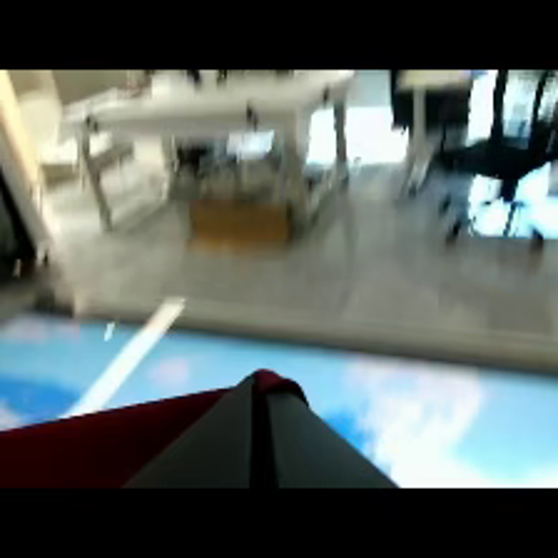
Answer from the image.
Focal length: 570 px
deeper of point (255, 377) and point (305, 424)	Point (255, 377)
point (237, 409) vs point (170, 474) nearer	Point (170, 474)
sensor-to-point (208, 464) distance	10.9 cm
